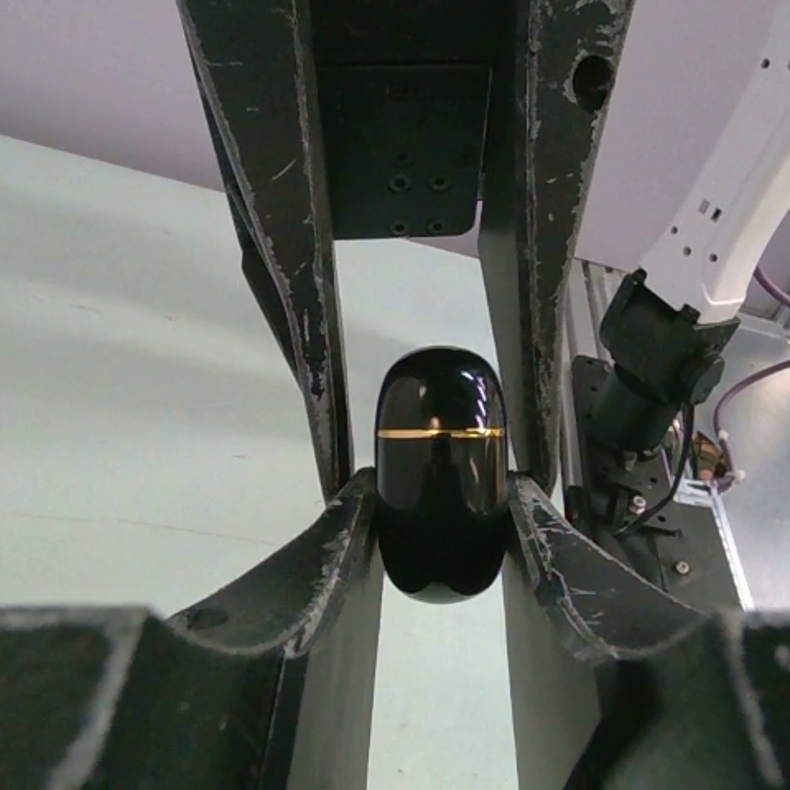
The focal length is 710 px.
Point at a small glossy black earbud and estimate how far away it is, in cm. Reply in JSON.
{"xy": [443, 443], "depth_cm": 11.0}
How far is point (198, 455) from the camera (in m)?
0.47
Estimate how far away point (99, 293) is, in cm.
56.9
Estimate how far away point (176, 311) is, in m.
0.58
